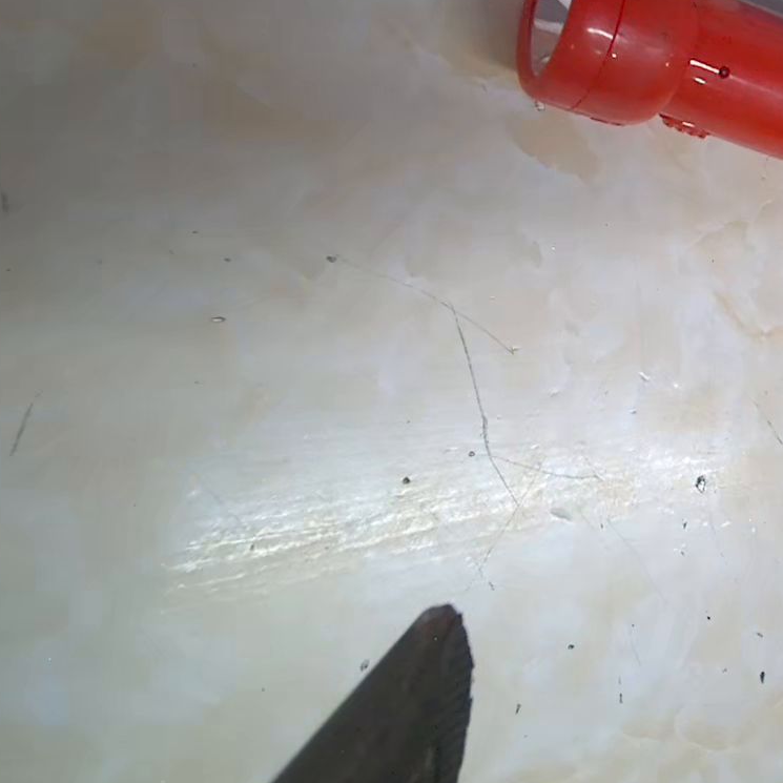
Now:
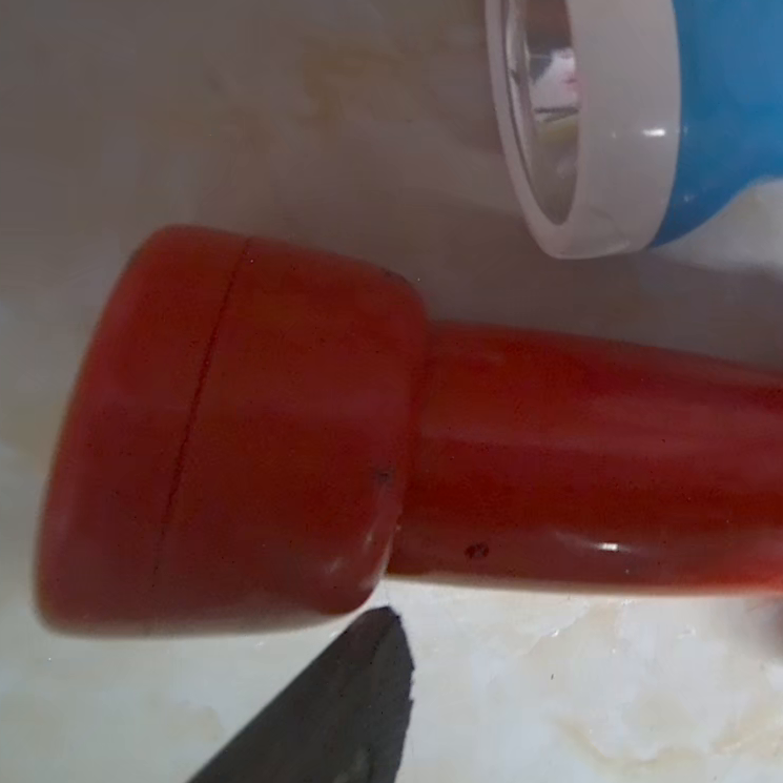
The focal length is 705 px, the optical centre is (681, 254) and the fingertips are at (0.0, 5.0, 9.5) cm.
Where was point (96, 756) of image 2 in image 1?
[482, 258]
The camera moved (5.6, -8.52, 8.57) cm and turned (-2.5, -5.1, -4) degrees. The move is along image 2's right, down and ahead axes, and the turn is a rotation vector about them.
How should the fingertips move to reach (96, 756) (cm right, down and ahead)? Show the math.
Match in image 1: (482, 258)
Lens distortion: small
Without the rotation = (482, 258) rotated by (2.5, 5.1, 4) degrees = (549, 216)
Disparity in y = 216 − 756 = -540 px
Pixels from centre = 216 − 254 = -38 px
Depth = (focal length × move down − pixels from centre × move ahead) ÷ disparity = (705 × (-8.52) − (-38) × 8.57) ÷ (-540) = (-6006.6 − (-325.66)) ÷ (-540) = -5680.94 ÷ (-540) = 10.5 cm
Right of the camera ≈ -8.7 cm
Down from the camera ≈ 7.0 cm
From the fingertips = (right, down, depth) − fingertips = (-8.7, 7.0, 10.5) − (0.0, 5.0, 9.5) = (-8.7, 2.0, 1.0) cm
Between the fingers? no
